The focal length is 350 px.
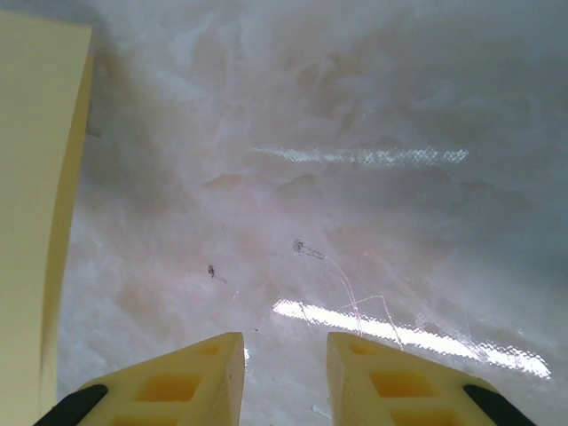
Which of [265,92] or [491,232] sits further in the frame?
[265,92]

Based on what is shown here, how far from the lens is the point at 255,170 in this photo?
0.488ft

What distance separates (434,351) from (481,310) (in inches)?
0.92

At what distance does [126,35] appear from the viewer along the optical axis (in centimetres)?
17.1

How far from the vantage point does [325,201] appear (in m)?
0.136

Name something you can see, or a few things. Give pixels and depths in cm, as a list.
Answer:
- paper (35, 203): 13.6 cm

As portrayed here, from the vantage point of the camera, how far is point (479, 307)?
0.115m

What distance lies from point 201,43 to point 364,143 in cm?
8.5

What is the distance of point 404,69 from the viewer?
11.3cm

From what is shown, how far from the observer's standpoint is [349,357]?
0.244ft

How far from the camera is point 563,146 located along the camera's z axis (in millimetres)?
97

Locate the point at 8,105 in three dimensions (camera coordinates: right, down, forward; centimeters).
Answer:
(-11.2, -4.5, 14.0)

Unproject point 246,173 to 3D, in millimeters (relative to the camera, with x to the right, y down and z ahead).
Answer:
(-16, -19, 151)

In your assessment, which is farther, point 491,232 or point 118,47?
point 118,47

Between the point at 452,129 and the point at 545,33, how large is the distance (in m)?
0.032

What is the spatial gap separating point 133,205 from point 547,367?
0.195 meters

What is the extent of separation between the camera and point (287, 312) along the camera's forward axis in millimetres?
155
